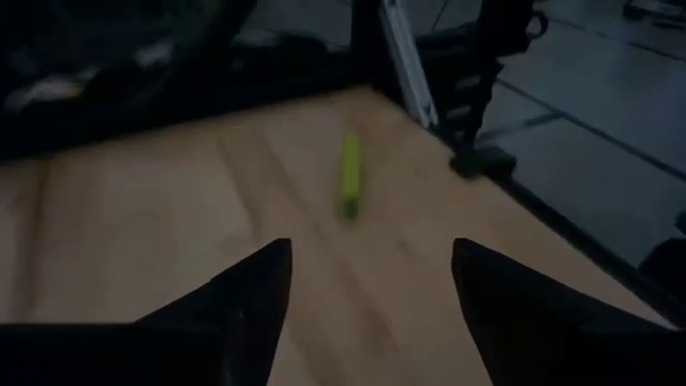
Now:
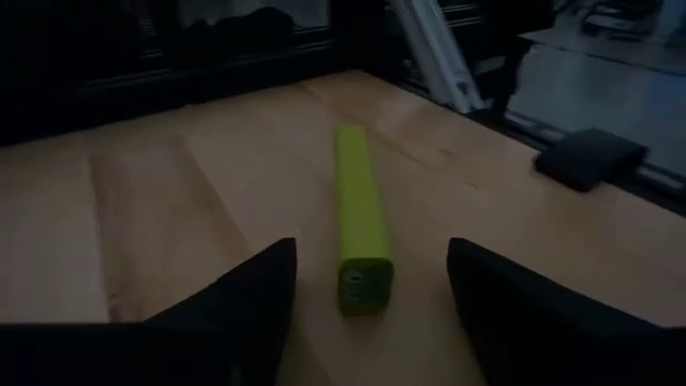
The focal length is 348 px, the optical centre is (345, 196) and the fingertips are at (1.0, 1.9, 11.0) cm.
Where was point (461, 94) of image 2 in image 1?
[425, 114]
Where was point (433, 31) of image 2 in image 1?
[409, 65]
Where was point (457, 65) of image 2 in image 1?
[424, 91]
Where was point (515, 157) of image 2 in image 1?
[440, 156]
